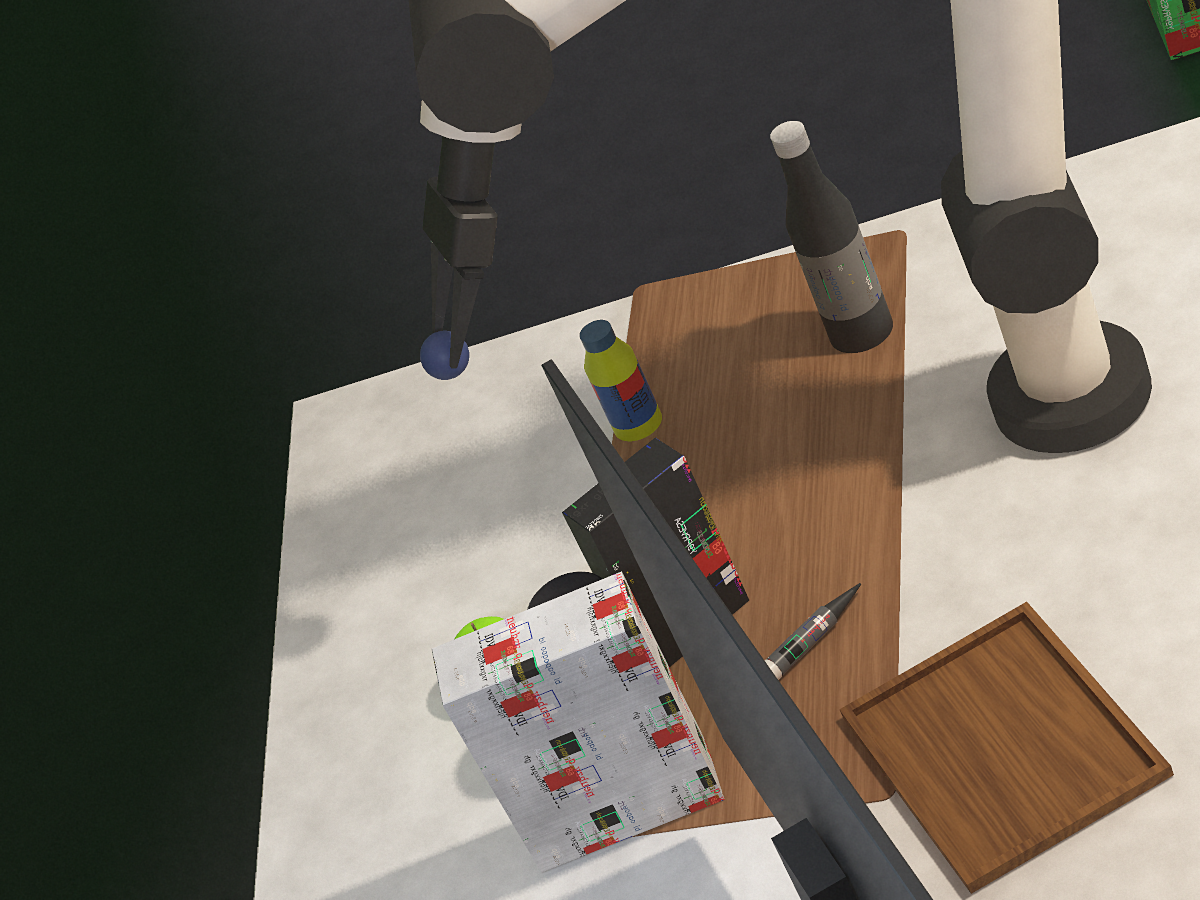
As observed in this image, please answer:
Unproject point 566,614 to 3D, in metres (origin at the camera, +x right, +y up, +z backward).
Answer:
(-0.025, -0.121, -1.823)

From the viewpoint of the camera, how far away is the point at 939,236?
2.329 m

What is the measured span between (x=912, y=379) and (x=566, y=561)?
0.345 m

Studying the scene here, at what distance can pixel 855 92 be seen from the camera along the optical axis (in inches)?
153.30

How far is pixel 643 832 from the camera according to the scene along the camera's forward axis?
6.300 ft

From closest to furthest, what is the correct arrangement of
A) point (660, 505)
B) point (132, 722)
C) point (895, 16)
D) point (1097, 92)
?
point (660, 505)
point (132, 722)
point (1097, 92)
point (895, 16)

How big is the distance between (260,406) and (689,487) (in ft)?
6.435

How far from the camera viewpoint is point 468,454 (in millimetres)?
2338

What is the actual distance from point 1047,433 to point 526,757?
52.7 centimetres

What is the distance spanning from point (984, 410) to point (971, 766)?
1.296 ft

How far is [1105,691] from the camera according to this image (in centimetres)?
184.7

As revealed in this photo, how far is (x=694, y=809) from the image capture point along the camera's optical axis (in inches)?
75.38

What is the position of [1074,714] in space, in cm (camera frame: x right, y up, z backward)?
(35.4, -19.7, -185.2)

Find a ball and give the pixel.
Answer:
(440, 356)

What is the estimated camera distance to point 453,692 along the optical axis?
1.805 metres

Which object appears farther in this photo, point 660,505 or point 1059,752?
point 660,505

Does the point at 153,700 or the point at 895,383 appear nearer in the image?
the point at 895,383

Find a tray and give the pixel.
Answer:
[1004,746]

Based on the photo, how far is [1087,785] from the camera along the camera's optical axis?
5.907ft
